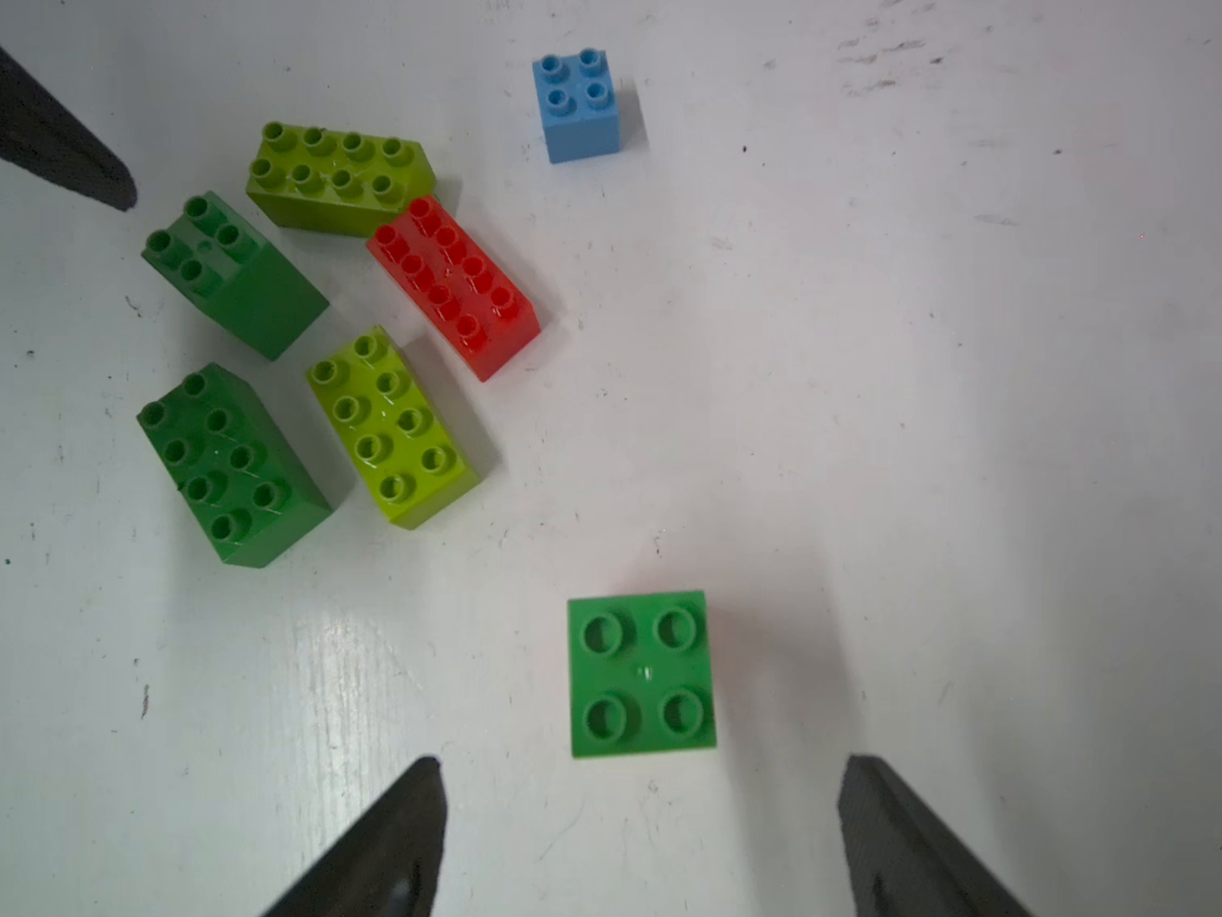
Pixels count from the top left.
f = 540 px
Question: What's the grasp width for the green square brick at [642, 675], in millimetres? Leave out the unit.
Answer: 32

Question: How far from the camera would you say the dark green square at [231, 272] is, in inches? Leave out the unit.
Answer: 7.4

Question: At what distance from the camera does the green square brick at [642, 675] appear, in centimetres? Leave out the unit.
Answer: 12.1

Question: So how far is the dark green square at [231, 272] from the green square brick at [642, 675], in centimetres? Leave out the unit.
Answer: 19.1

